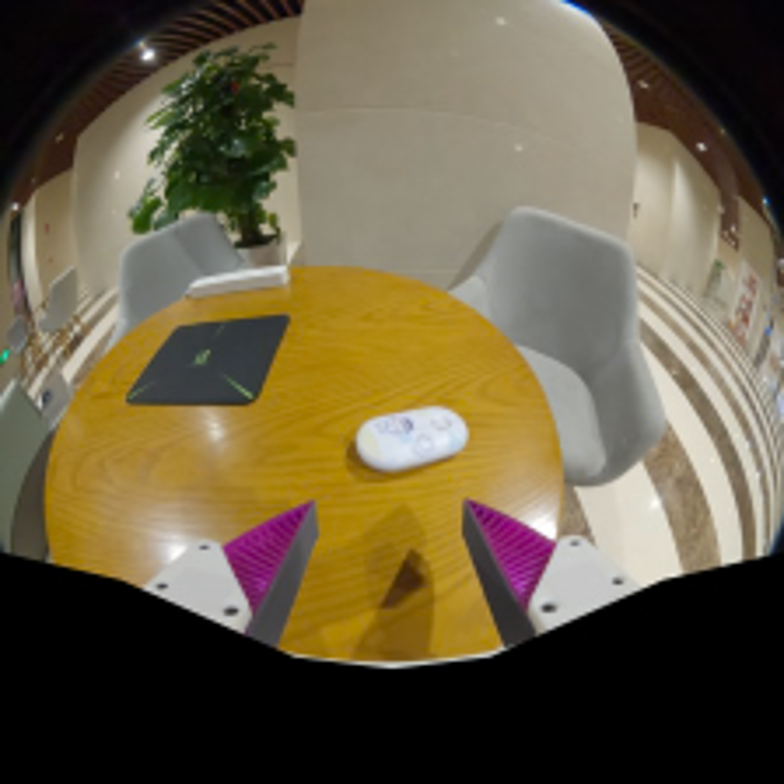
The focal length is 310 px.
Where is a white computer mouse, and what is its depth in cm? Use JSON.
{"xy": [407, 439], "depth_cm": 27.1}
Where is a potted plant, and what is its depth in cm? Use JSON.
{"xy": [201, 166], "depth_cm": 97.7}
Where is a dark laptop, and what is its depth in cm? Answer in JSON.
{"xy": [215, 362], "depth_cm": 38.7}
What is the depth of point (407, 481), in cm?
26.5
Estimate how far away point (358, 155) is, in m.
0.751
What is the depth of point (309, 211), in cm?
86.1
